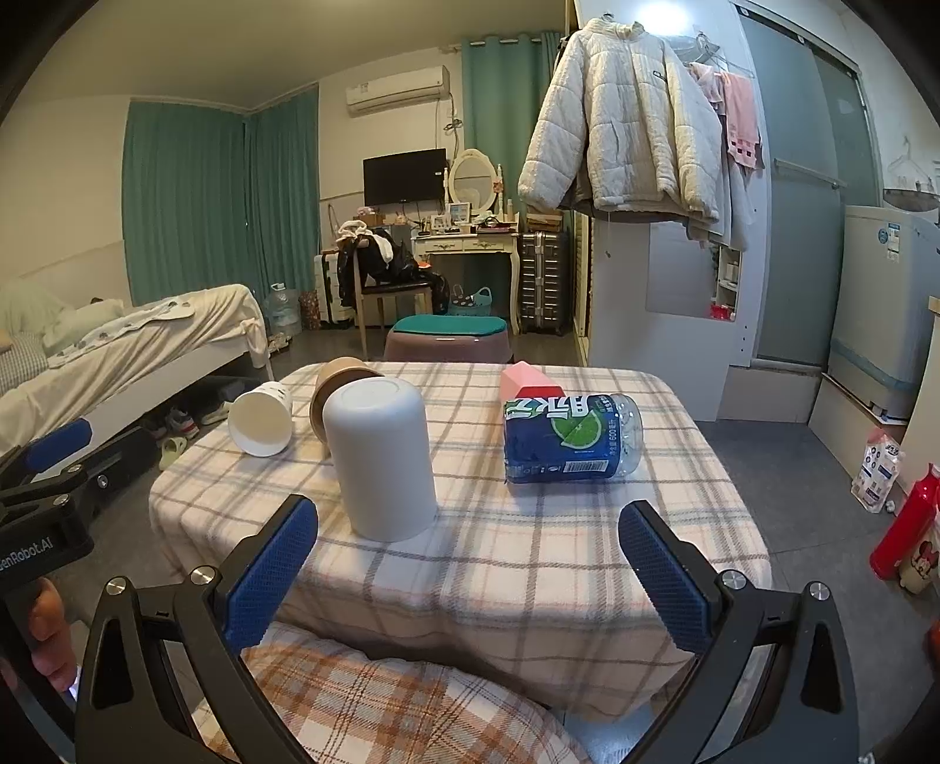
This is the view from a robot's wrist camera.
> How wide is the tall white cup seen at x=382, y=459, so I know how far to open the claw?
My estimate is 6.4 cm.
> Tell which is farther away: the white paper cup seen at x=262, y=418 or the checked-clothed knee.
The white paper cup is more distant.
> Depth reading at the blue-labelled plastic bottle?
Around 26.2 cm.
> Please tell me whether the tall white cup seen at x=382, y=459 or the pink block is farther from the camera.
The pink block lies farther out.
